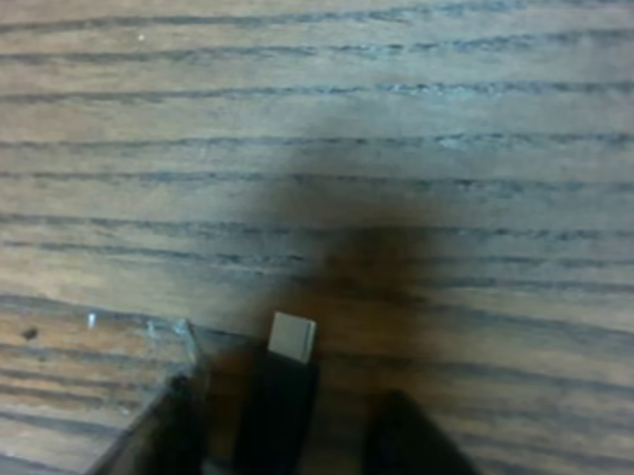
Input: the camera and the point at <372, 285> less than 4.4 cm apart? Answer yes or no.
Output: no
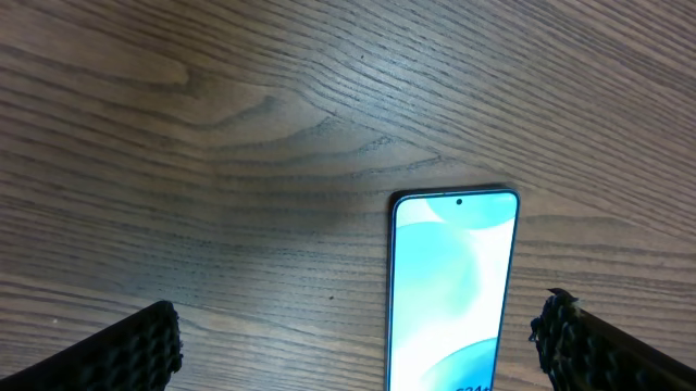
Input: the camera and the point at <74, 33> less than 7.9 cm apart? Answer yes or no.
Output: no
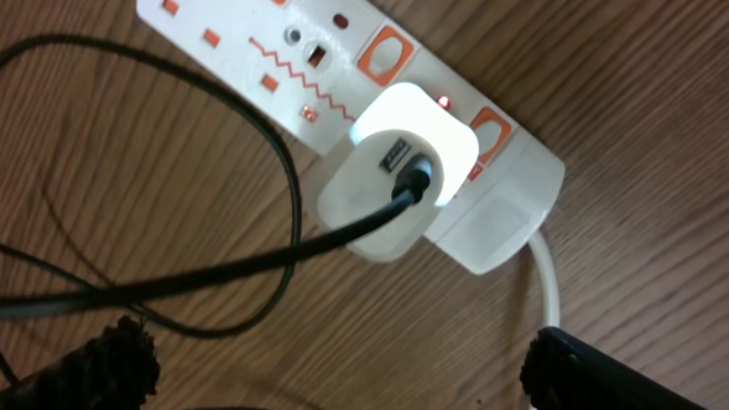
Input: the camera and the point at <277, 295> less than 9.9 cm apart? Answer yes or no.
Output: no
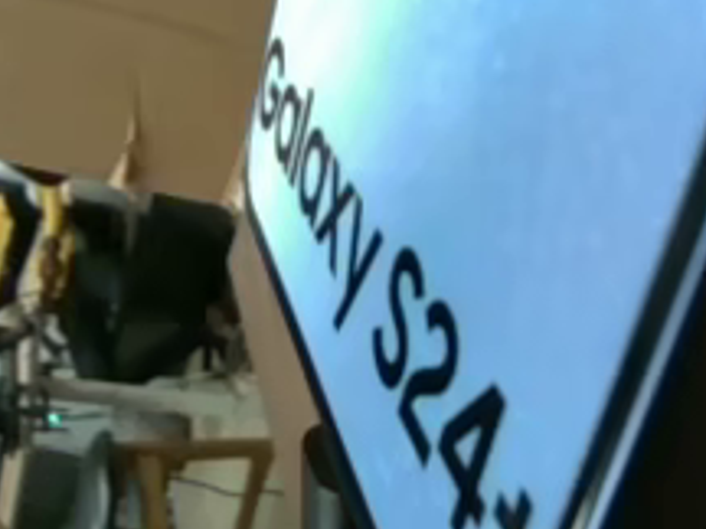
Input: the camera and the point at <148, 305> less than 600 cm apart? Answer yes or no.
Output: yes
